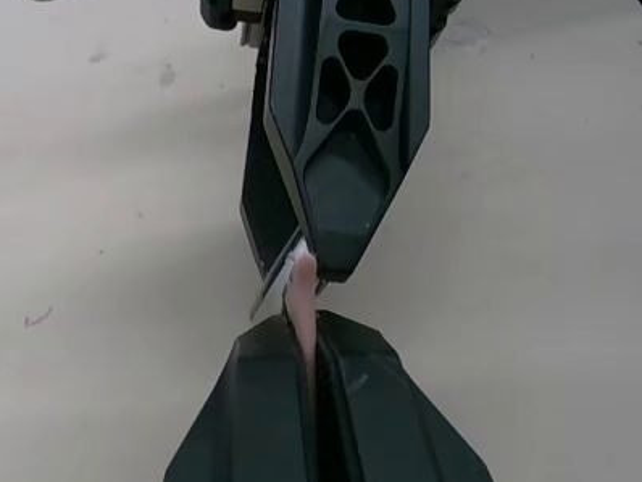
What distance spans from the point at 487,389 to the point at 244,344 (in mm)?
113

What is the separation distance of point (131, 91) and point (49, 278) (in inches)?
4.62

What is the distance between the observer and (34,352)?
0.696 ft

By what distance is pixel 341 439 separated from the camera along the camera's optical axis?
0.068 meters

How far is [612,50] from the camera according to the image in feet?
0.878

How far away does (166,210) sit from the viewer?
24.9 cm

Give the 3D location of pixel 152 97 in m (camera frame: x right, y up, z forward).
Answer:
(-0.083, 0.070, 0.304)

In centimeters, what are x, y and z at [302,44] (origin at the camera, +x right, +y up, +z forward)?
(-0.4, 3.5, 11.4)

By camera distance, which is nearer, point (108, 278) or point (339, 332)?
point (339, 332)

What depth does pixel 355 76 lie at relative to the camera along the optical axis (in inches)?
4.57

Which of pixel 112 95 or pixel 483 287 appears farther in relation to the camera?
pixel 112 95

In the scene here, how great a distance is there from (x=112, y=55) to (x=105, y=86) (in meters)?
0.029

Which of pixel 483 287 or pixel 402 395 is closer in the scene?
pixel 402 395

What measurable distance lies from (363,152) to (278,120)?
0.016m

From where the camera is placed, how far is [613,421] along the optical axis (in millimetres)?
165

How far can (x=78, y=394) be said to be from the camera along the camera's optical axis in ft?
0.646

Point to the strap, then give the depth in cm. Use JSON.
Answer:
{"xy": [300, 308], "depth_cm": 8.9}

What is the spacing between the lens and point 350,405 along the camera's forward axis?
70 millimetres
